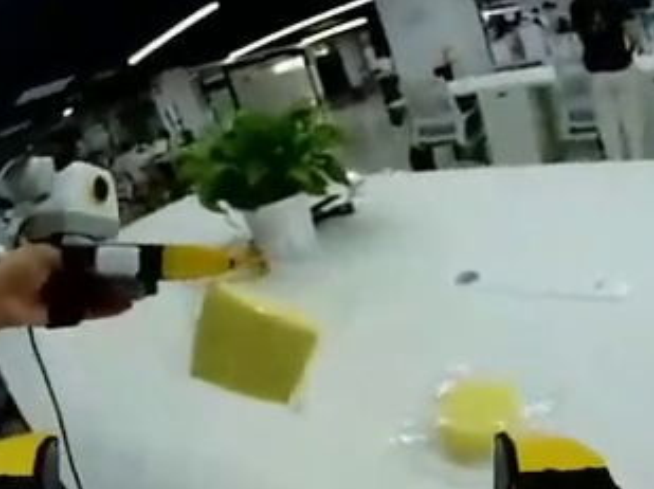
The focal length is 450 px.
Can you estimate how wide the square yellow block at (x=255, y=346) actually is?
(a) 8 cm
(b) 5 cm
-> a
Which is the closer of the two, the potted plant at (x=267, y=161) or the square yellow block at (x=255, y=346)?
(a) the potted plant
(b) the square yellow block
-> b
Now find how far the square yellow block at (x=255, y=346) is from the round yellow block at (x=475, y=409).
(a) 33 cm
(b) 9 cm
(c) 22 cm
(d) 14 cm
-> c
